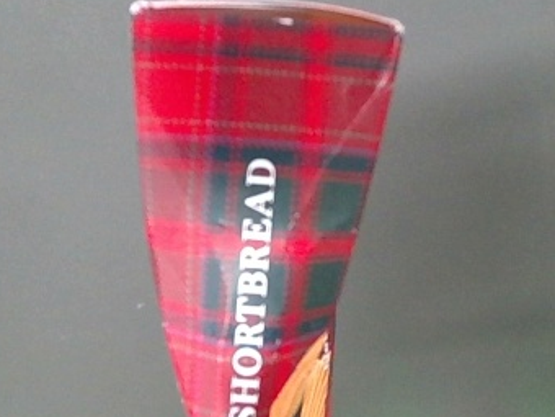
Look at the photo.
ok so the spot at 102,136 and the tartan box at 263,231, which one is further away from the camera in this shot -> The spot at 102,136
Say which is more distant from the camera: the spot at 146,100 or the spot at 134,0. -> The spot at 134,0
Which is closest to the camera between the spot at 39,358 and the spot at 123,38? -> The spot at 123,38
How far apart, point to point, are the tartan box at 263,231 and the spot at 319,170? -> Approx. 1.3 cm
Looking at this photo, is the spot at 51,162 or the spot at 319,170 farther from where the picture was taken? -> The spot at 51,162
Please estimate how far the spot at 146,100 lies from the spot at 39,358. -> Approx. 57.5 cm
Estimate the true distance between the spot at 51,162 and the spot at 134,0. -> Approx. 15.2 cm
